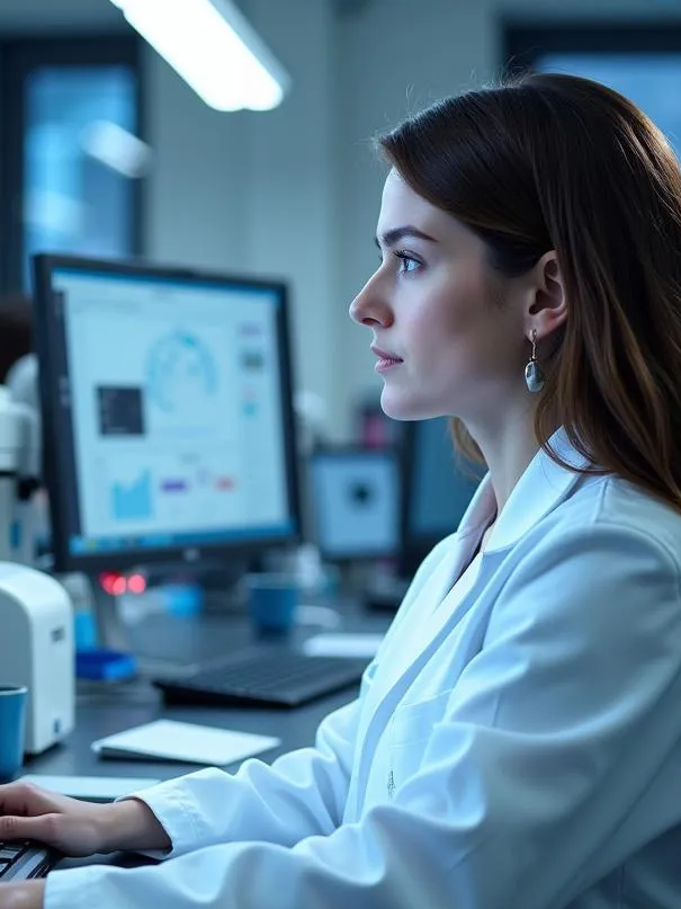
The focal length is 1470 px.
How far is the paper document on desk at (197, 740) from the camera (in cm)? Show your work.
Edges: (110, 735), (275, 748)
Physical size ≈ 17.1 cm
Apparent size = √((275 − 110)² + (748 − 735)²) = 166 px
Depth = focal length × physical size / apparent size = 1470 × 17.1 / 166 = 151.4 cm
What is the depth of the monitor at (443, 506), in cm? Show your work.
Edges: (411, 422), (410, 577)
Physical size ≈ 32.4 cm
Apparent size = √((411 − 410)² + (577 − 422)²) = 155 px
Depth = focal length × physical size / apparent size = 1470 × 32.4 / 155 = 307.3 cm
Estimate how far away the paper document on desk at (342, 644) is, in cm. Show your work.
Edges: (303, 643), (379, 647)
Physical size ≈ 12.0 cm
Apparent size = √((379 − 303)² + (647 − 643)²) = 76 px
Depth = focal length × physical size / apparent size = 1470 × 12.0 / 76 = 232.1 cm
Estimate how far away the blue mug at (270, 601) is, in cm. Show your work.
Edges: (273, 573), (273, 637)
Physical size ≈ 10.9 cm
Apparent size = 637 − 573 = 64 px
Depth = focal length × physical size / apparent size = 1470 × 10.9 / 64 = 250.4 cm
